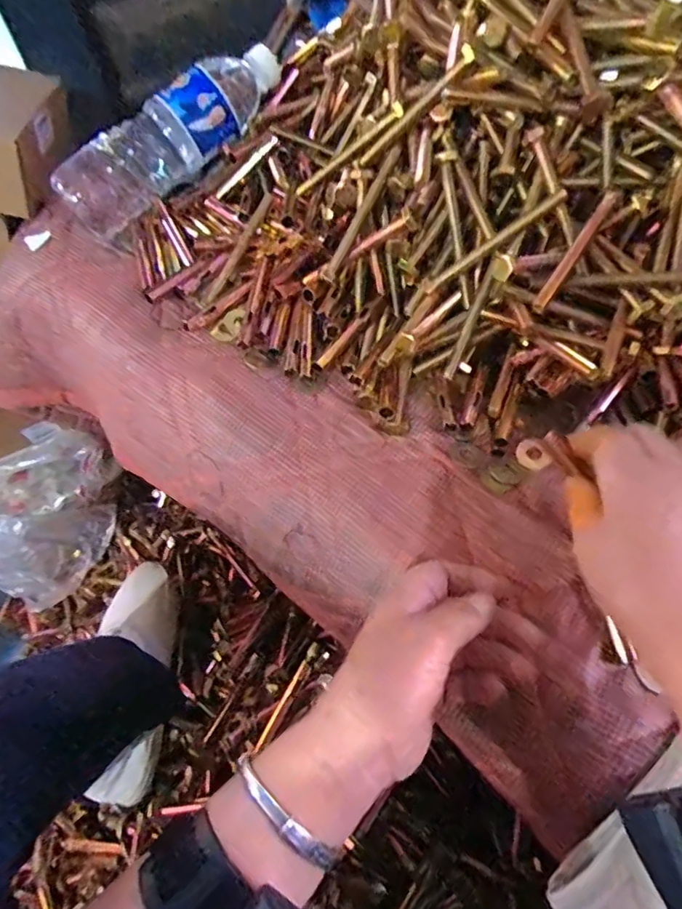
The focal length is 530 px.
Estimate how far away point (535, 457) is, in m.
0.383
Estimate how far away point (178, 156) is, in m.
0.450
